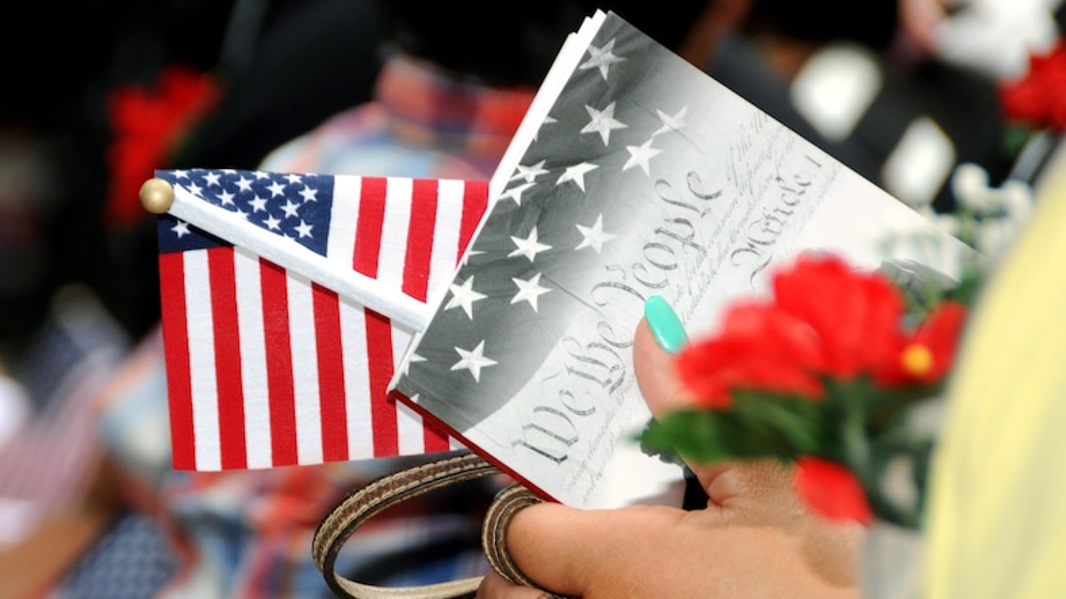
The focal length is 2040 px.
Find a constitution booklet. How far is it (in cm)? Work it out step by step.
Location: (616, 246)
Edge pixels: (452, 432), (766, 114)
Span in pixels = √((766 − 452)² + (432 − 114)²) = 447 px
True span ≈ 14.8 cm
Depth = focal length × true span / span in pixels = 2040 × 14.8 / 447 = 67.5 cm
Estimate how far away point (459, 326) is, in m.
0.675
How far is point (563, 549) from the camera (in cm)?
66.8
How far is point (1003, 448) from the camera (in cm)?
48.8
